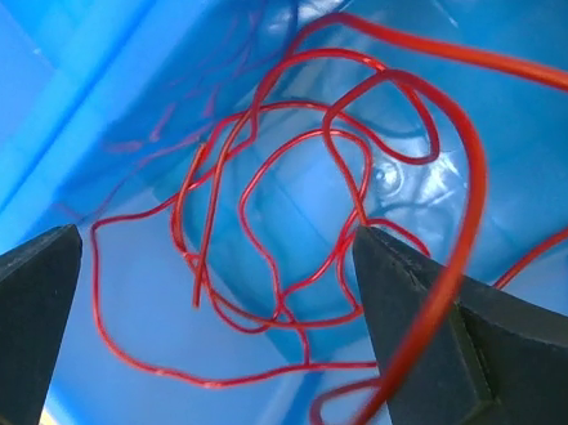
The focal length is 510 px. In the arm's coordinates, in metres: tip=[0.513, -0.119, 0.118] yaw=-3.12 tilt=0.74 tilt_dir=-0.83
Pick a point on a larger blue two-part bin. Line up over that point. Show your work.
Larger blue two-part bin: pixel (32, 30)
Going straight down, the gripper lands at: (322, 158)
Gap right in the image ≈ -0.163 m
Gap up in the image ≈ 0.050 m
Image right, in the arm's axes = (cos(yaw), sin(yaw)) = (cos(-3.12), sin(-3.12)) = (-1.000, -0.022)
Image up, in the arm's axes = (-sin(yaw), cos(yaw)) = (0.022, -1.000)
Move = gap right × image right + gap up × image up = -0.163 × (-1.000, -0.022) + 0.050 × (0.022, -1.000) = (0.164, -0.046) m
New position = tip + move = (0.513, -0.119) + (0.164, -0.046) = (0.677, -0.165) m
Distance to move = √(0.164² + (-0.046)²) = 0.170 m
Lined up already (within 0.02 m)? 0.170 ≥ 0.02, so no
